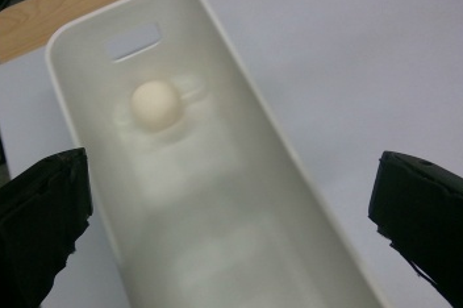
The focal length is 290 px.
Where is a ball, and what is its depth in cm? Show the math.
Position in the image: (154, 105)
Opposite edges: (130, 105), (182, 105)
Span in pixels = 182 - 130 = 52 px
Actual span ~ 4.4 cm
Distance from the camera = focal length * actual span / span in pixels = 290 * 4.4 / 52 = 24.5 cm
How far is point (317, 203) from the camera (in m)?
0.128
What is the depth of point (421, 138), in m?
0.223
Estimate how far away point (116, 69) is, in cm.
21.0
